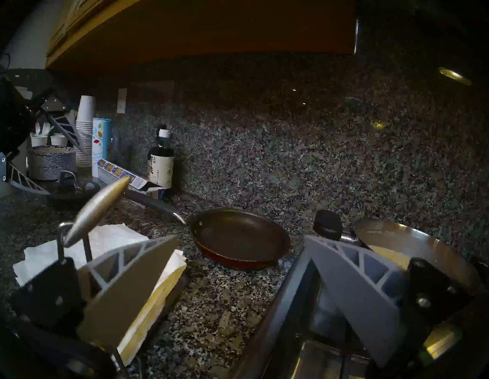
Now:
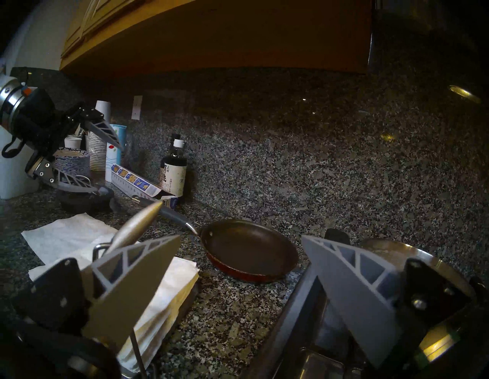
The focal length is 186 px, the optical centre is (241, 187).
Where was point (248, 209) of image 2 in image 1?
[239, 198]
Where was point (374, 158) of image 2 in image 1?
[363, 139]
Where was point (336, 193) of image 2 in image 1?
[326, 176]
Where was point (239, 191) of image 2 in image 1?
[228, 180]
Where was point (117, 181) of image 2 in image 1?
[104, 175]
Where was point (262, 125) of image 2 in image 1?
[250, 111]
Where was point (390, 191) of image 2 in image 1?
[382, 172]
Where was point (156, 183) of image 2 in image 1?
[144, 176]
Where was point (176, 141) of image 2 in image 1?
[161, 130]
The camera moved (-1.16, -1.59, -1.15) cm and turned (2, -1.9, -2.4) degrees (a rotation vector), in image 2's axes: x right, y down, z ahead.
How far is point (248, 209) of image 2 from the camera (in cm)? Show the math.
In image 1: (239, 198)
Lens distortion: small
With the camera's turn undone = (239, 198) rotated by (-2, 1.9, 2.4) degrees = (245, 205)
Parallax in y = 205 - 209 = -4 px, too small to triangulate
Depth ≈ 56.1 cm
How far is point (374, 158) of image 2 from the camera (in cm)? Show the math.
In image 1: (363, 139)
Lens distortion: too large to triangulate
Depth ≈ 38.5 cm
